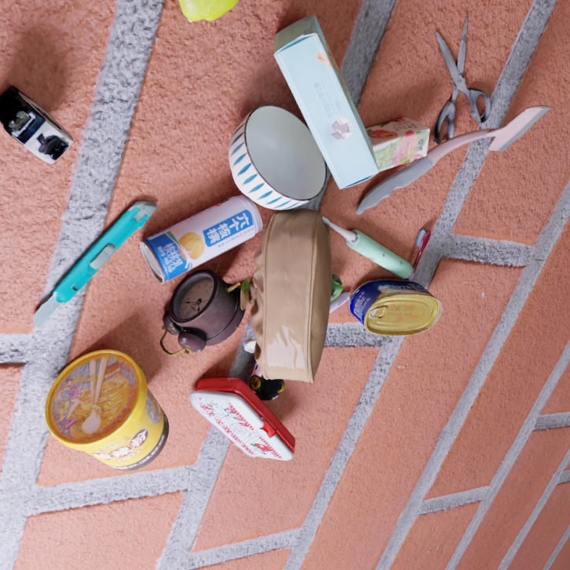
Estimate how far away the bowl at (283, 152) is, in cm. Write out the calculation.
Edges: (274, 105), (274, 210)
Real size: about 11.7 cm
Size in the image = 210 - 105 = 105 px
Focal length: about 730 px
Distance from the camera = focal length * real size / size in the image = 730 * 11.7 / 105 = 81.3 cm
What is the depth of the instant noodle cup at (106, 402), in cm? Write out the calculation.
Edges: (44, 416), (166, 416)
Real size: about 14.2 cm
Size in the image = 166 - 44 = 122 px
Distance from the camera = focal length * real size / size in the image = 730 * 14.2 / 122 = 85.0 cm
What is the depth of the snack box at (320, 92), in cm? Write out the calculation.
Edges: (289, 24), (360, 183)
Real size: about 18.9 cm
Size in the image = sqrt((360 - 289)^2 + (183 - 24)^2) = 174 px
Distance from the camera = focal length * real size / size in the image = 730 * 18.9 / 174 = 79.3 cm
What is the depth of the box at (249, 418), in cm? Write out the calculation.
Edges: (202, 378), (290, 460)
Real size: about 16.8 cm
Size in the image = sqrt((290 - 202)^2 + (460 - 378)^2) = 120 px
Distance from the camera = focal length * real size / size in the image = 730 * 16.8 / 120 = 102.2 cm
